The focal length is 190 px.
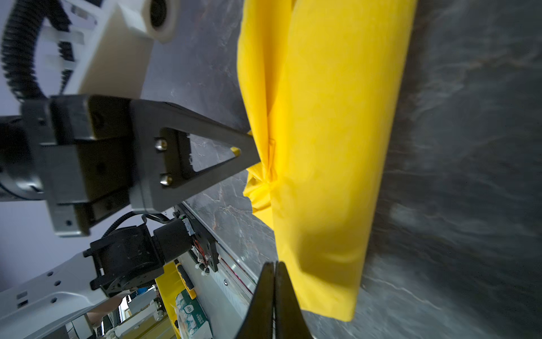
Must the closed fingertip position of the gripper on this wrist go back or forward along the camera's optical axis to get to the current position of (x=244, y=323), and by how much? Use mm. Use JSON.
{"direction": "back", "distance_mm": 35}

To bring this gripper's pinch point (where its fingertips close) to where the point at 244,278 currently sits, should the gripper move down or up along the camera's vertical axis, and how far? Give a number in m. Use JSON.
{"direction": "down", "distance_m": 0.094}

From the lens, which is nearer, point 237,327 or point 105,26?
point 105,26

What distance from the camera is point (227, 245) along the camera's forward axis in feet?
0.872

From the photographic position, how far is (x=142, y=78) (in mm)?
135

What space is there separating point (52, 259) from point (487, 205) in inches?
31.26

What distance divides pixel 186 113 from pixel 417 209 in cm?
12.9

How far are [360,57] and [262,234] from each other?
0.159m

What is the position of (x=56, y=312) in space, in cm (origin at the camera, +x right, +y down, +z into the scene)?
(-27.6, 17.7, 24.0)

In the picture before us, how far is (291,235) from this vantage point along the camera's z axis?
4.42 inches

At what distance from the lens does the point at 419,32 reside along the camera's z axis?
6.3 centimetres

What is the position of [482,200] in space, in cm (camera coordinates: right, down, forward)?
(7.0, 1.2, 6.3)

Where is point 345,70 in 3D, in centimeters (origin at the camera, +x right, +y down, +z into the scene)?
(2.5, -3.1, 6.8)

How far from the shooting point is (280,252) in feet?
0.411

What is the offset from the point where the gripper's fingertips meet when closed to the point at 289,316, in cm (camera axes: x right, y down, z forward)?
(0.6, -0.4, -3.3)

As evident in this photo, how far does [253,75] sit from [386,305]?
0.134 metres

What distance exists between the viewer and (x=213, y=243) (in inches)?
12.39

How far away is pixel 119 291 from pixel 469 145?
15.94 inches

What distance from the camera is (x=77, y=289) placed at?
0.824 feet

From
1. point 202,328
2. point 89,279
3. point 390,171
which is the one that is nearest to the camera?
point 390,171

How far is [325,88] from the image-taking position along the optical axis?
0.074m

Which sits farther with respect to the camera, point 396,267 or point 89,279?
point 89,279

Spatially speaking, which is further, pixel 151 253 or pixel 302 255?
pixel 151 253

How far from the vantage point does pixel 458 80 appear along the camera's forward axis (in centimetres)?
6.0

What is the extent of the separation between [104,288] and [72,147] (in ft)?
0.930

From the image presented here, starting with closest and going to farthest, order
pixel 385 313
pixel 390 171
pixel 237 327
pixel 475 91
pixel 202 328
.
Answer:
pixel 475 91
pixel 390 171
pixel 385 313
pixel 237 327
pixel 202 328

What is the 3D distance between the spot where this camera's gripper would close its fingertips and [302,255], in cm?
2.1
